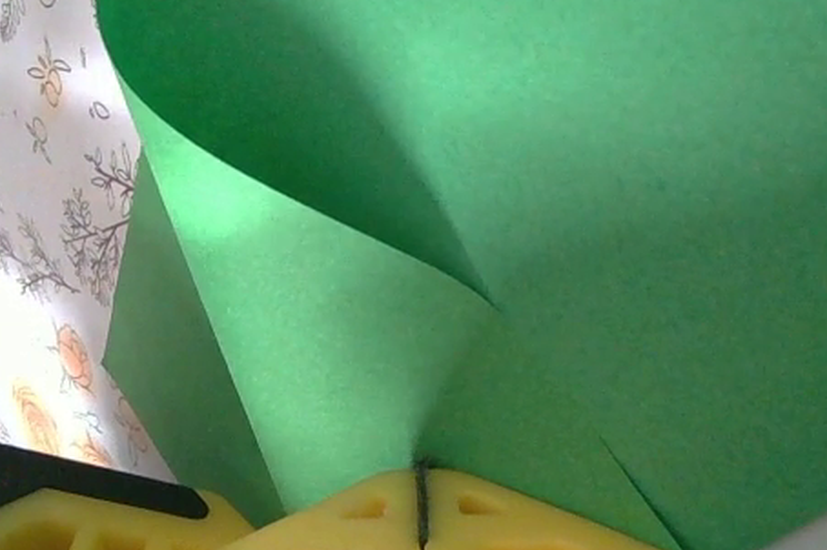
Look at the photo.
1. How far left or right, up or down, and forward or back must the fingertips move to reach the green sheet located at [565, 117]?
The green sheet is 1.2 cm right, 5.4 cm up and 0.8 cm back.
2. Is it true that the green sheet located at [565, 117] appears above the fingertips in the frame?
Yes.
